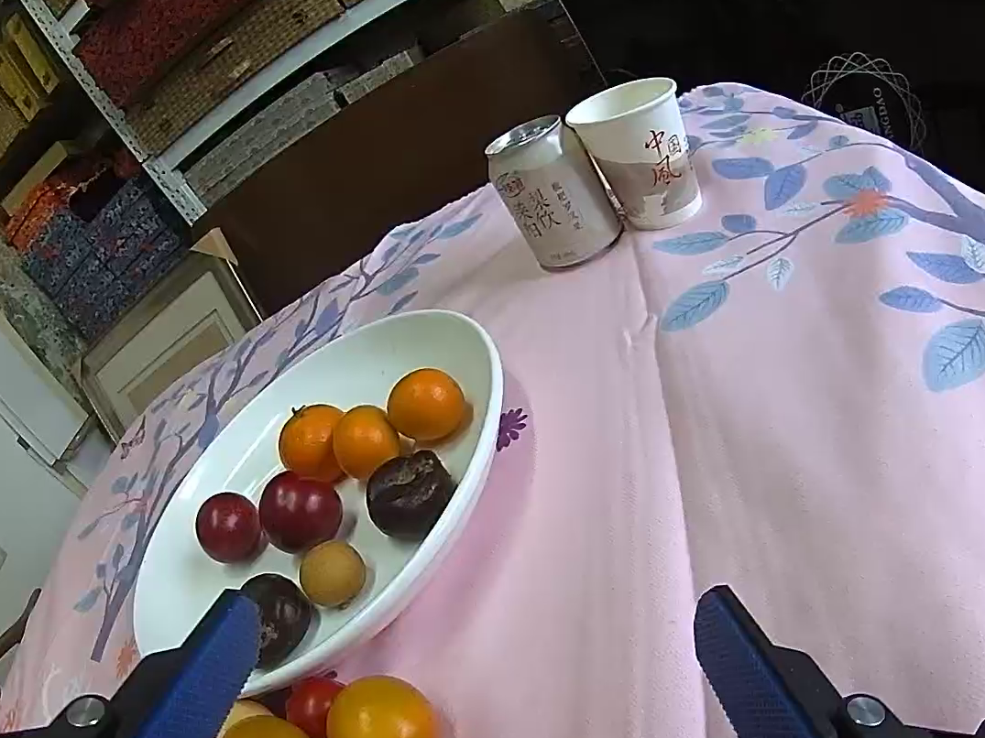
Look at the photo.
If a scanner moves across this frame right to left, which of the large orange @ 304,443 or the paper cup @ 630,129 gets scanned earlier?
The paper cup
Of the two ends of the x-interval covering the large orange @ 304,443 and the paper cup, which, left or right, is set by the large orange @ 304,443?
Left
